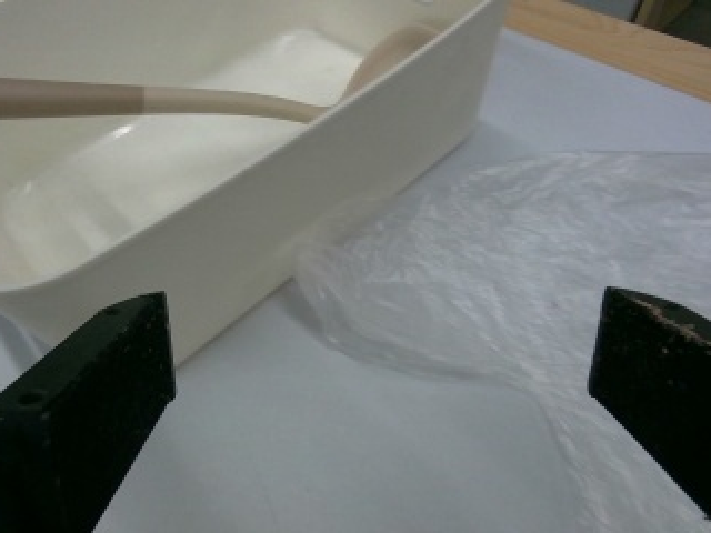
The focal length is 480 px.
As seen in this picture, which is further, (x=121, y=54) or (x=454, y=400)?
(x=121, y=54)

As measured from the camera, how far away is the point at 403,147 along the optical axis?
0.768ft

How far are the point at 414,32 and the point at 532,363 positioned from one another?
202 mm

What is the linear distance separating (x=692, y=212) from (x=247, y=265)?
0.223 meters

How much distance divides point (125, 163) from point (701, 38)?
163.0cm

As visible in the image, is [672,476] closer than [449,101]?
Yes

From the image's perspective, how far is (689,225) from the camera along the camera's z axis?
0.807ft

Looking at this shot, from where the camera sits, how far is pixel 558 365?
20.8 centimetres

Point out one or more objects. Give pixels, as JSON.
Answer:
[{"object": "clear plastic bag", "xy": [532, 256]}]

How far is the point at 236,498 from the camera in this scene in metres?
0.183

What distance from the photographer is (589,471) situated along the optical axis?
183mm

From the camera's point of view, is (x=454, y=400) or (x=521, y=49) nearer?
(x=454, y=400)

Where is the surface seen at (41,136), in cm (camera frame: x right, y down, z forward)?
(-19.4, -8.0, 28.7)

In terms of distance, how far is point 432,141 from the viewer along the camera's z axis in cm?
25.5

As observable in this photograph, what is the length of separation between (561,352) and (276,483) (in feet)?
0.428

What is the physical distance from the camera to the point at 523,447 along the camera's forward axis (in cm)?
19.0

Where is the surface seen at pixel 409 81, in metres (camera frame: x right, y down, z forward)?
(0.022, -0.076, 0.199)

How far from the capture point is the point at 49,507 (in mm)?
58
